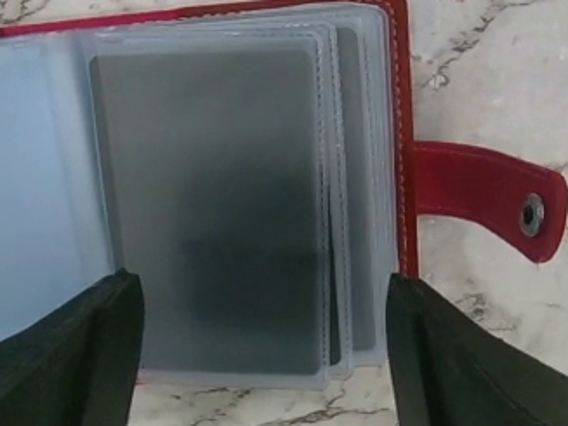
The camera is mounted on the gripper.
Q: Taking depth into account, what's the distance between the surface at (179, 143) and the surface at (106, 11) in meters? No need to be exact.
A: 0.04
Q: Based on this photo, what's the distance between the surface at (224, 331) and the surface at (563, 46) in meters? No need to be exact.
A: 0.12
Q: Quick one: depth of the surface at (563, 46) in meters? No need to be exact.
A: 0.18
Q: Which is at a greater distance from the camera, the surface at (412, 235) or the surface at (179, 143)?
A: surface at (412, 235)
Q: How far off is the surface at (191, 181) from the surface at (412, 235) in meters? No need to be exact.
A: 0.06
